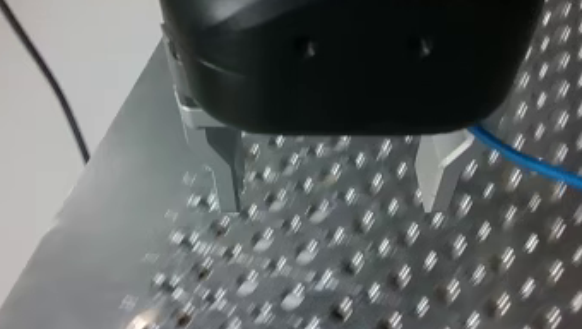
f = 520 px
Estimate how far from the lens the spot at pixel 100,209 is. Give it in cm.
about 23.8 cm
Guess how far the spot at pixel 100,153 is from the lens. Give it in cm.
about 25.4 cm
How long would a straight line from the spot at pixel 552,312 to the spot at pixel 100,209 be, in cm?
about 20.0 cm
